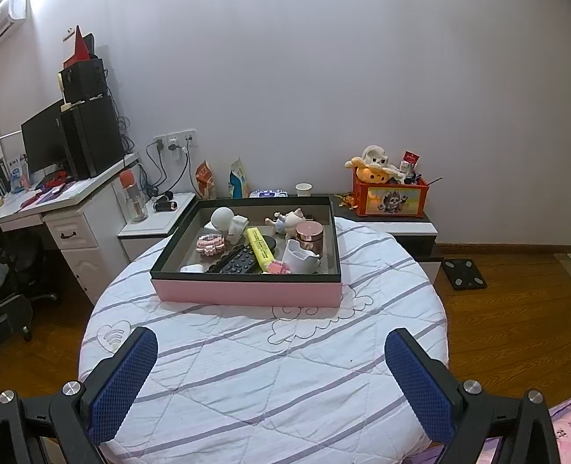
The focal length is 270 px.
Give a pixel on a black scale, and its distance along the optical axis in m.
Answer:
(462, 272), 1.373 m

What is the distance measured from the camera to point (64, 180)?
1072 millimetres

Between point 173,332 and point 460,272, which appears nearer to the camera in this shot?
point 173,332

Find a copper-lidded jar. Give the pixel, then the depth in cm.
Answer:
(310, 233), 43.5 cm

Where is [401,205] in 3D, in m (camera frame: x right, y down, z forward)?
(0.523, -0.125, 1.151)

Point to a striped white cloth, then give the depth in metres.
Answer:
(266, 374), 0.288 metres

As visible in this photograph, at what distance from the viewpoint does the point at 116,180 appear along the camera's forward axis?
1.133m

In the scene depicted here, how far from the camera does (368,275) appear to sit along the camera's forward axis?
0.419 m

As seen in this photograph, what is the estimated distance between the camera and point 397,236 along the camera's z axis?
3.566 feet

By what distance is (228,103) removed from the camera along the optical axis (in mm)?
1187

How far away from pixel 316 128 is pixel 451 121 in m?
0.718

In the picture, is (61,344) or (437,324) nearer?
(437,324)

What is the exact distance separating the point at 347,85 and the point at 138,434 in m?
1.357

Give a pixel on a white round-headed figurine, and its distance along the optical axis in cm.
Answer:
(224, 218), 48.8 cm

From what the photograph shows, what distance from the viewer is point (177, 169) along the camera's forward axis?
4.479ft

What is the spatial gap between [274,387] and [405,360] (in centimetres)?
23.1

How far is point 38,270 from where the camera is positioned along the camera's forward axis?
3.971 ft

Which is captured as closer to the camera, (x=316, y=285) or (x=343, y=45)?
(x=316, y=285)

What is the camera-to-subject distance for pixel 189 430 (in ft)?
0.729

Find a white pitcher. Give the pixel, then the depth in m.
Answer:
[300,258], 0.386 m

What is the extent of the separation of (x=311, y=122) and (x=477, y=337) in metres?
1.314

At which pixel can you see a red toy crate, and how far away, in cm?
(391, 196), 113.2 cm

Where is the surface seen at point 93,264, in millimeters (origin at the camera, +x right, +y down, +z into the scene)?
(-911, 138, 1056)
